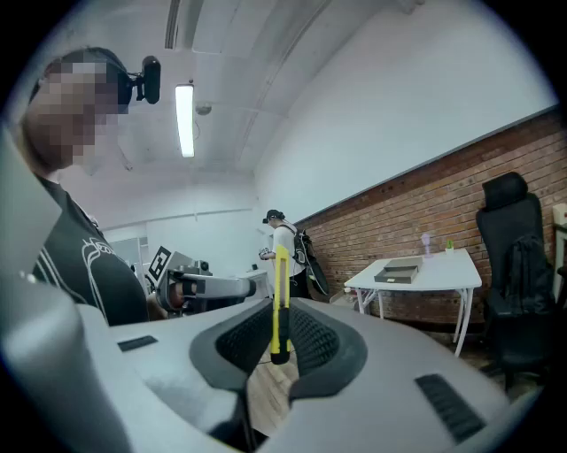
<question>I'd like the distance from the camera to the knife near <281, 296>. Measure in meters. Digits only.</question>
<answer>0.110</answer>
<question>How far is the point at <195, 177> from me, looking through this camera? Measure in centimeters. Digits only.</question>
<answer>243.4</answer>
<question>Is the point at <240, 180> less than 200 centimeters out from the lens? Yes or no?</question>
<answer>no</answer>
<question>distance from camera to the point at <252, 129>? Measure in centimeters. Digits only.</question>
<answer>191.2</answer>
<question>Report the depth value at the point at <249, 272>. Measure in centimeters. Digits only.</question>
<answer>252.0</answer>
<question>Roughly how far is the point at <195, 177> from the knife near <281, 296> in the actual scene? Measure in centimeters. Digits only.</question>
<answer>319.3</answer>
